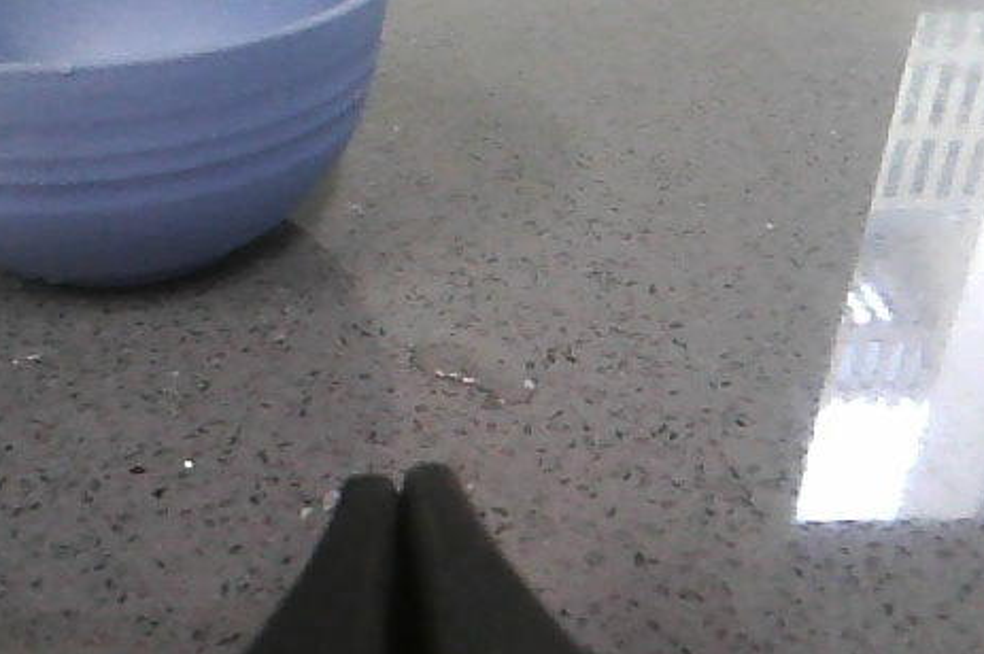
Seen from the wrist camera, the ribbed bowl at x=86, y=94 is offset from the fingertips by 59 mm left.
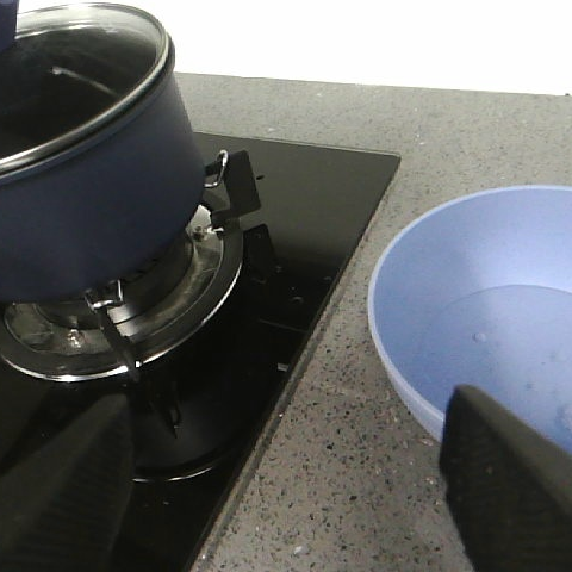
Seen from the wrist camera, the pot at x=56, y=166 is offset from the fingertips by 101 mm left.
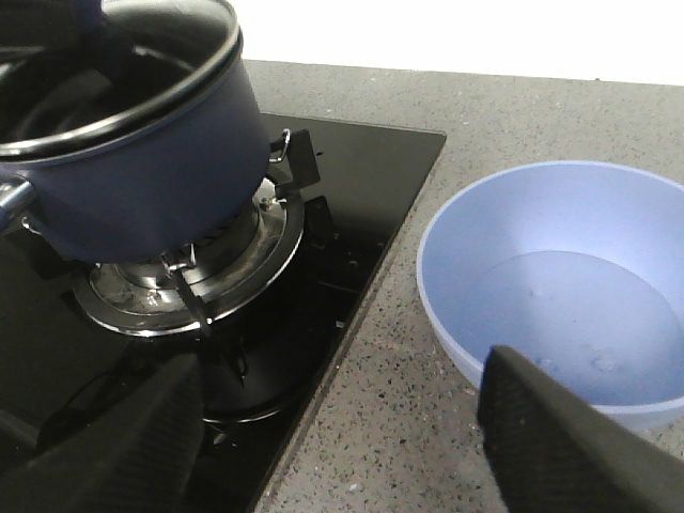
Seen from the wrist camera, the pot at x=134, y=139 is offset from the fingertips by 98 mm left.
